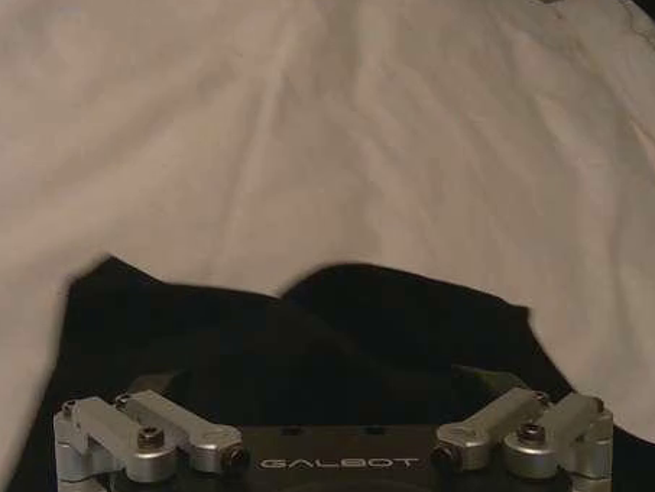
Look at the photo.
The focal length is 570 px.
Pixel <193, 346> lies at roughly 26 cm from the camera.
Between pixel <73, 120> and pixel <610, 345>, the object deeper in the scene is pixel <610, 345>.
Pixel <253, 103> lies at roughly 43 cm from the camera.
Looking through the camera, pixel <62, 206> is about 29 cm away.
